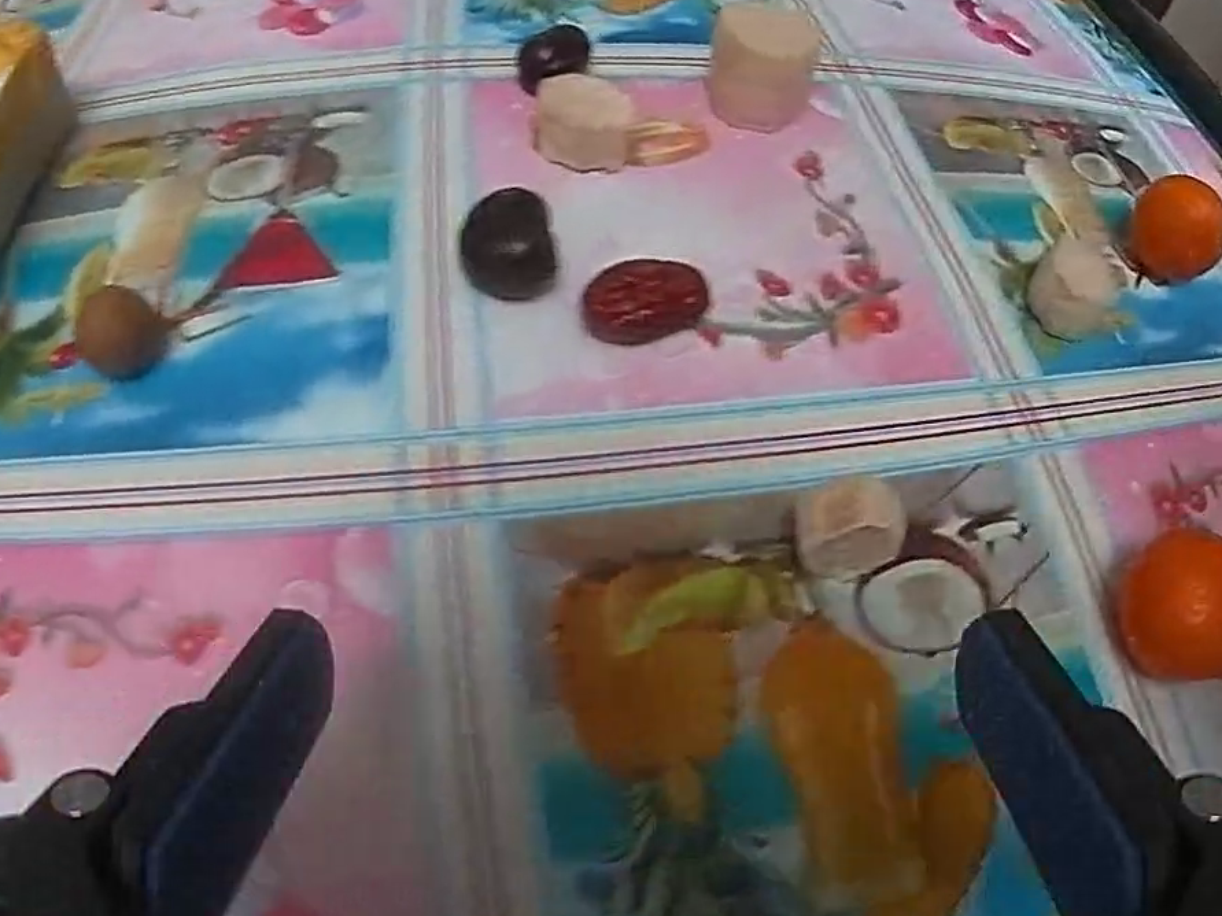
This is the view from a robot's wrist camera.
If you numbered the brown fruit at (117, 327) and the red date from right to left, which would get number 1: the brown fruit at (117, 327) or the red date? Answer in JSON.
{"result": "the red date"}
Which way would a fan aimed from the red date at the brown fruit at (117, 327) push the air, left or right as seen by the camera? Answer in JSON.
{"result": "left"}
